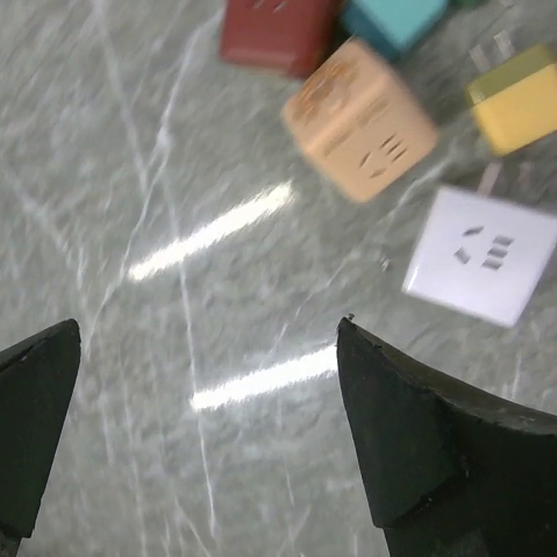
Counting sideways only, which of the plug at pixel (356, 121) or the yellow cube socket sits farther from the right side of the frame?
the plug
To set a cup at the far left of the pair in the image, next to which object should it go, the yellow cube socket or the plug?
the plug
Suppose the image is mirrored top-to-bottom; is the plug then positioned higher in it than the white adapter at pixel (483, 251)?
no
